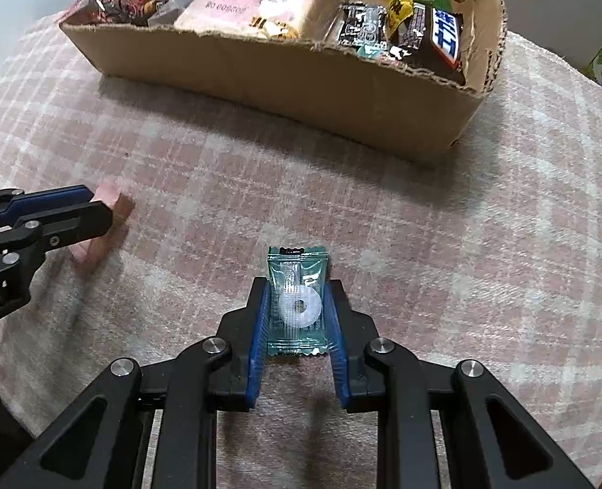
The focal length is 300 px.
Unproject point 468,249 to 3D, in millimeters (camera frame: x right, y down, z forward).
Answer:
(81, 4, 131)

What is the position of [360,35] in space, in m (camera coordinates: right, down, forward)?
(0.035, -0.115, 0.137)

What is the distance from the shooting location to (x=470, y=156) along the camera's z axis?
0.139 meters

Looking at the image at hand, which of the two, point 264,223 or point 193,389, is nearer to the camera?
point 193,389

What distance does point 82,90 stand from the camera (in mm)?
173

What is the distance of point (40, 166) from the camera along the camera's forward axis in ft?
0.538

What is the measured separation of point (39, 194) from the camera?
11.2 centimetres

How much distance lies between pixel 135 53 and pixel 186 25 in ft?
0.105

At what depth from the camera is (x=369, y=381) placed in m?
0.073

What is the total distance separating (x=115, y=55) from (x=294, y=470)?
0.250m

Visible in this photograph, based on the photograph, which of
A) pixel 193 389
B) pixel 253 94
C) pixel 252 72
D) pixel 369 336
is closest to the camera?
pixel 193 389

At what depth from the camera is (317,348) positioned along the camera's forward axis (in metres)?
0.122

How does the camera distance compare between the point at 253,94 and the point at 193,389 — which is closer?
the point at 193,389

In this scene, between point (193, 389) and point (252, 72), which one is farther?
point (252, 72)

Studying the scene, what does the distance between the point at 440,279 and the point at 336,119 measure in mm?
89

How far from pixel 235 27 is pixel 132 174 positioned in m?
0.101

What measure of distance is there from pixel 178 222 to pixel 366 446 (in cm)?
14.4

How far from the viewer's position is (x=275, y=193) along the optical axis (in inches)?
5.67

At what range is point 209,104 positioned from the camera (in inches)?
6.16

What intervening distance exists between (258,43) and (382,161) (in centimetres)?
8.3

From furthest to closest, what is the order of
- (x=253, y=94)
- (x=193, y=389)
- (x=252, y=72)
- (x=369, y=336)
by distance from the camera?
(x=253, y=94)
(x=252, y=72)
(x=369, y=336)
(x=193, y=389)

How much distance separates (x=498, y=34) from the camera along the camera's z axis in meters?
0.082

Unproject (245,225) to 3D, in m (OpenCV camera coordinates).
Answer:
(-0.026, -0.009, 0.143)
